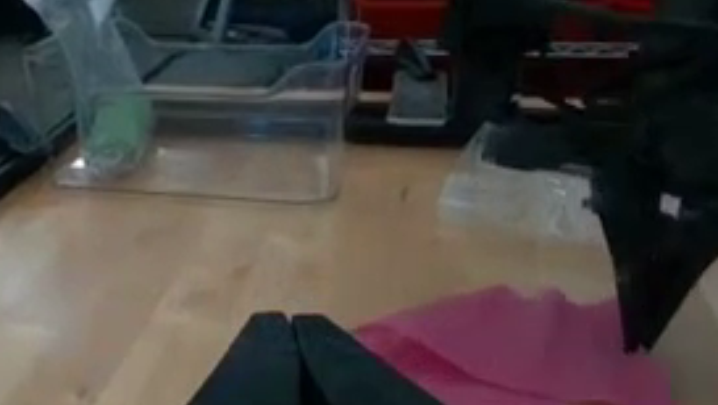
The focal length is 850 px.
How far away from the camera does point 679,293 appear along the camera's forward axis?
17.20 inches

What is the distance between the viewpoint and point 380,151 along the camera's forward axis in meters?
0.747

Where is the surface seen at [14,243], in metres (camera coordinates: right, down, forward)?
(-0.233, 0.028, 0.546)

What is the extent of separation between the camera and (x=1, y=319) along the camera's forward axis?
17.83 inches

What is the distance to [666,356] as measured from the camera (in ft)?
1.493

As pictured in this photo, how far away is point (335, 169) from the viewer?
0.683m

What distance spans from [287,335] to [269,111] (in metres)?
0.703

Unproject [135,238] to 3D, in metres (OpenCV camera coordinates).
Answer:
(-0.152, 0.024, 0.564)

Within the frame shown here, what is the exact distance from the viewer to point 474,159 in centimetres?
70.6

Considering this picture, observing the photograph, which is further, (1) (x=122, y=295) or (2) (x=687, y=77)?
(1) (x=122, y=295)

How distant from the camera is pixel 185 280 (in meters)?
0.509

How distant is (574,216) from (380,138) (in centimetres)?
21.0

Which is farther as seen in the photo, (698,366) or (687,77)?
(698,366)

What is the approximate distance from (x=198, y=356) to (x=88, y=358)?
0.187ft

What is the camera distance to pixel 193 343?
0.441 metres

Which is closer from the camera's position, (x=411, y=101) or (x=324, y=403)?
(x=324, y=403)

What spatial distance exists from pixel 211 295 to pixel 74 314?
80mm

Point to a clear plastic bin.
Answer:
(214,119)
